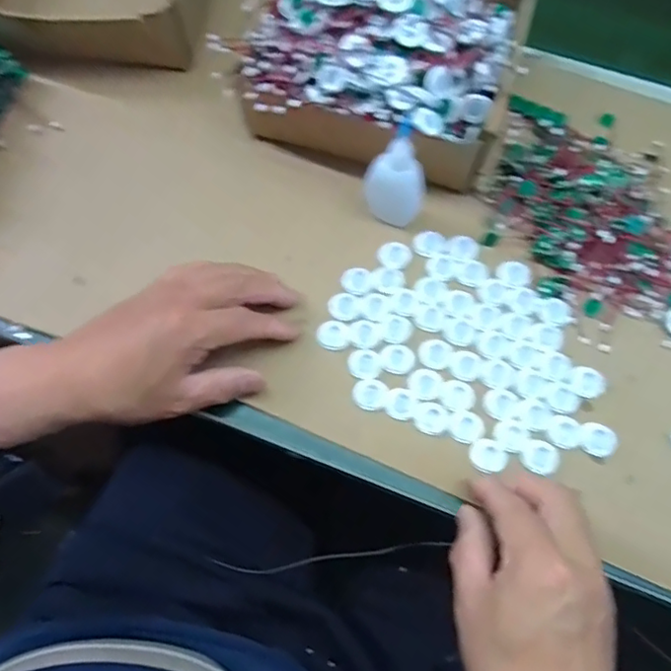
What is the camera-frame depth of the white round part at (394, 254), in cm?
46.0
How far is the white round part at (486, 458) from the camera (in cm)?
39.6
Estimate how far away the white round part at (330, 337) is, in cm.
43.2
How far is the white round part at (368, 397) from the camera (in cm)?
41.3
